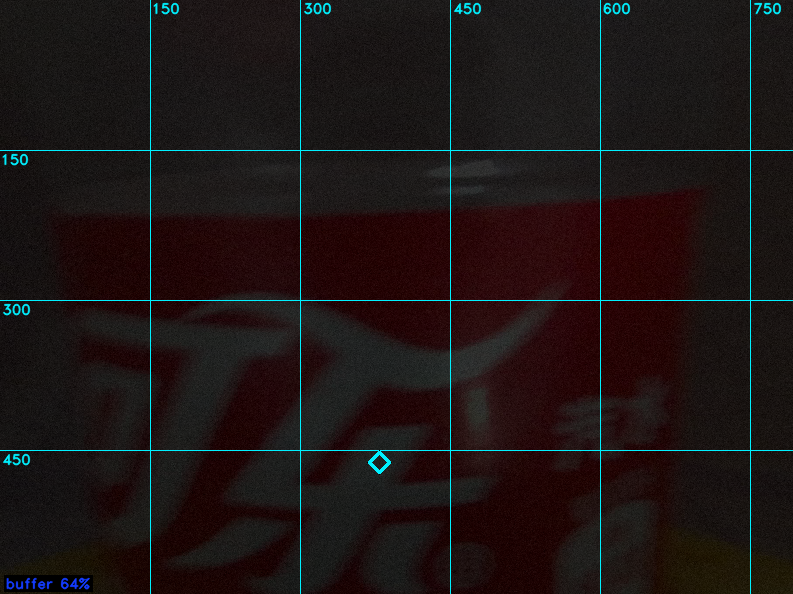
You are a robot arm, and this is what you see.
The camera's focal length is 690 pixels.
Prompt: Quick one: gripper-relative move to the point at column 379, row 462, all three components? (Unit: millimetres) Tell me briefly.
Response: Looks like 1 mm left, 37 mm up and 26 mm back.

